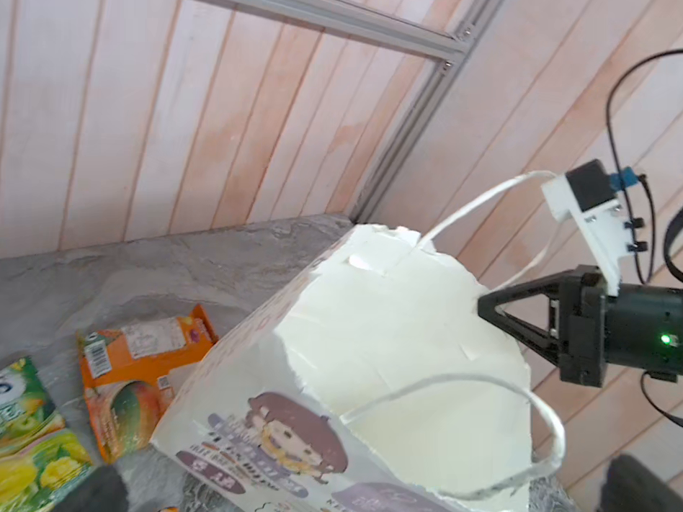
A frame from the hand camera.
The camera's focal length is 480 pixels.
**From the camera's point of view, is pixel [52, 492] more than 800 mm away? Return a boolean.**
False

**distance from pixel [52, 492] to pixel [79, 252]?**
That's roughly 278 mm.

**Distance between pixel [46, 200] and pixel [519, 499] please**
~549 mm

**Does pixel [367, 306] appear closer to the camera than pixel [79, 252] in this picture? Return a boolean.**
True

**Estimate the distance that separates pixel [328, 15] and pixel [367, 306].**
My estimate is 345 mm.

